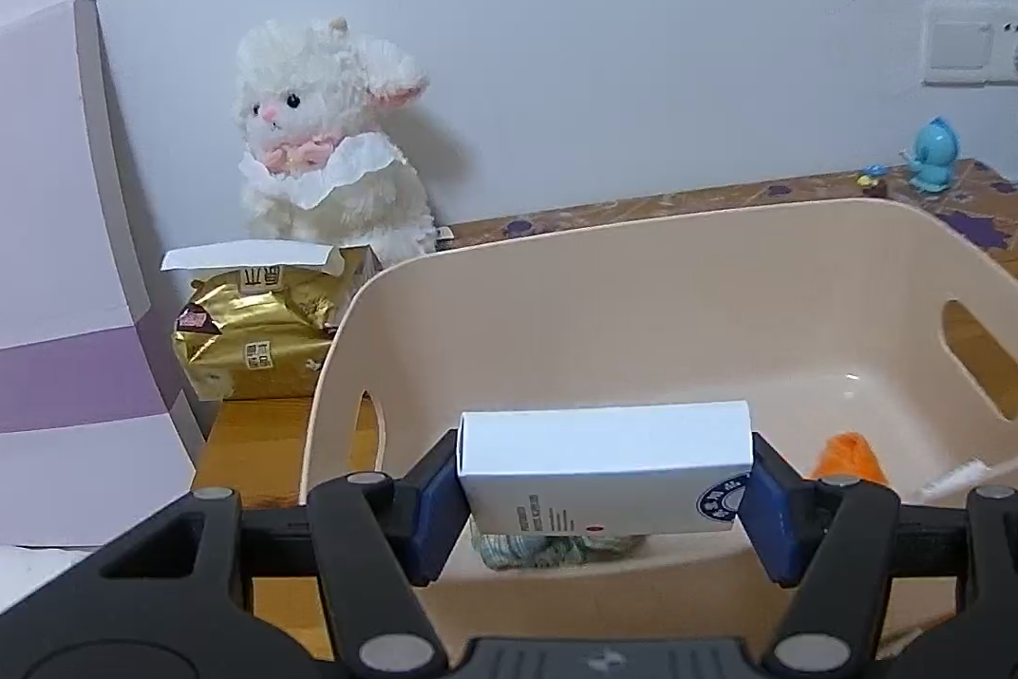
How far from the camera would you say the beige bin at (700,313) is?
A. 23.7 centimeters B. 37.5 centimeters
B.
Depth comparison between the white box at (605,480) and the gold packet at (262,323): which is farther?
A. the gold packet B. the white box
A.
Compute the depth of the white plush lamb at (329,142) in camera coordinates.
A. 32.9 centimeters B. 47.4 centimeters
B.
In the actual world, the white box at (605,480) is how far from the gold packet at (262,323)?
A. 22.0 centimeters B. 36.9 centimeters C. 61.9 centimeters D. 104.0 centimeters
B.
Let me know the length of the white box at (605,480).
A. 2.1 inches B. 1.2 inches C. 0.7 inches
A.
